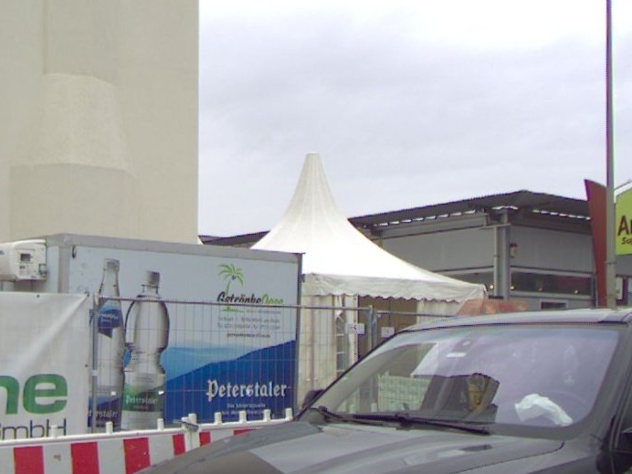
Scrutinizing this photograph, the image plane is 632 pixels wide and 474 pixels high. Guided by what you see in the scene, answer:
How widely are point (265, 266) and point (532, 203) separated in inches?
613

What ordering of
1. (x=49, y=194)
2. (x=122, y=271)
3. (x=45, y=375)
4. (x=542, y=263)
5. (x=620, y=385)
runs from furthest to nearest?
1. (x=542, y=263)
2. (x=49, y=194)
3. (x=122, y=271)
4. (x=45, y=375)
5. (x=620, y=385)

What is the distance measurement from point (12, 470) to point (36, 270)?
13.6ft

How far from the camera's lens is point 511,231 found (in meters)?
24.2

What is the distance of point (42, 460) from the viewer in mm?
5170

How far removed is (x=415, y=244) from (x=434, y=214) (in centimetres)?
94

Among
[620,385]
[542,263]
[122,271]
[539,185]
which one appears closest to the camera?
[620,385]

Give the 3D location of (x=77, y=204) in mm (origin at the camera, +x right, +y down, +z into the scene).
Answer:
(-4088, -582, 15190)

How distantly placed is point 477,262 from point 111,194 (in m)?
11.5

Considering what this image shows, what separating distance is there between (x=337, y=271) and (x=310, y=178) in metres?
3.50

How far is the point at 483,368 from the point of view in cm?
577

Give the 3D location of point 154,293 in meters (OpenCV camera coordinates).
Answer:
(-1.69, 0.56, 9.38)

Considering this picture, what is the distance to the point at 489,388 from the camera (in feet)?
19.4

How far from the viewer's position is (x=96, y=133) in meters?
15.7

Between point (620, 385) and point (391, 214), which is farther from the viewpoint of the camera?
point (391, 214)

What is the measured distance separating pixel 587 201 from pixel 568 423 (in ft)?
64.9

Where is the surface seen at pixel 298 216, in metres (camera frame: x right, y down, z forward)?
(-0.45, -0.41, 19.76)

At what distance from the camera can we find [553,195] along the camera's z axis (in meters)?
23.9

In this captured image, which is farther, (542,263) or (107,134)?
(542,263)

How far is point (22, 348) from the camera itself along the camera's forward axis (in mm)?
6843

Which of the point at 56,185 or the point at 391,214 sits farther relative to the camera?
the point at 391,214

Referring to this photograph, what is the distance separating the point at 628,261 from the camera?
27942 millimetres

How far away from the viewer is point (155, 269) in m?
9.37
